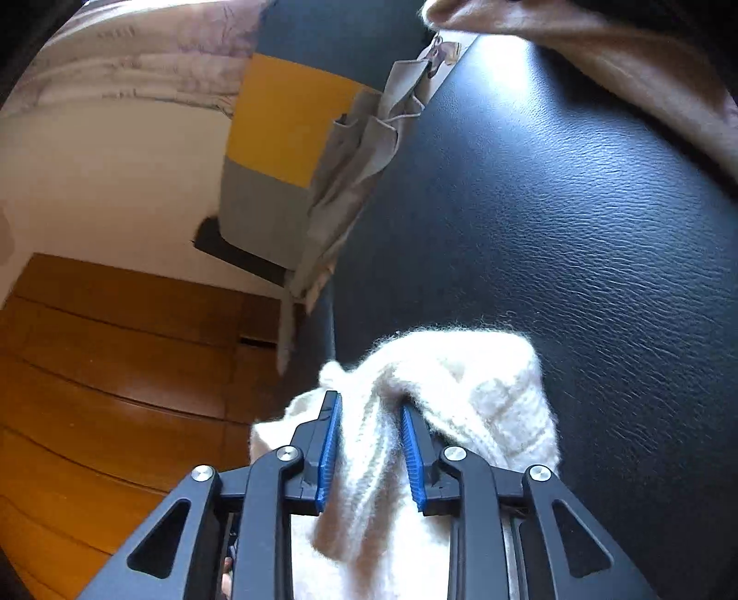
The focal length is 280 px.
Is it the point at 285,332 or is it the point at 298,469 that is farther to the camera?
the point at 285,332

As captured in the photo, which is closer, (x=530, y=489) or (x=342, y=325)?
(x=530, y=489)

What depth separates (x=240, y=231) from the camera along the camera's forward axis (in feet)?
3.320

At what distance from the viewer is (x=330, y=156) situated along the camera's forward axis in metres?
0.651

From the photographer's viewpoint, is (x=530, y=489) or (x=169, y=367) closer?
(x=530, y=489)

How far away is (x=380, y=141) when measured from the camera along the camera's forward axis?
528mm

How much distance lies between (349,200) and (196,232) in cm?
95.9

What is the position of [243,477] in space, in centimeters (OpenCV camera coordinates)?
(-3.6, 4.6, 6.8)

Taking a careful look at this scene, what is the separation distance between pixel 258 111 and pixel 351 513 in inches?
37.19

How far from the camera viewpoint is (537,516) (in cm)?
4.7

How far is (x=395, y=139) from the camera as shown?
1.513 ft

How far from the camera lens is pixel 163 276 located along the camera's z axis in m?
1.273

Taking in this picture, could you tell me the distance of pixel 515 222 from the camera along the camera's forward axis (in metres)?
0.118

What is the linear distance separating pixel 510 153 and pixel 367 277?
189 mm

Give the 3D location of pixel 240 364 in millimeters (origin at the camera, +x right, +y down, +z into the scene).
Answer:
(-630, 215, 1289)

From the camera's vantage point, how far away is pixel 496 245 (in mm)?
130

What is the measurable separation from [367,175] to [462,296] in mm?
502

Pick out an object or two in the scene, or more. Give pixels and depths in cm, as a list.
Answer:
- black worktop [577, 208]: 8.5 cm
- white sweater [480, 383]: 9.9 cm
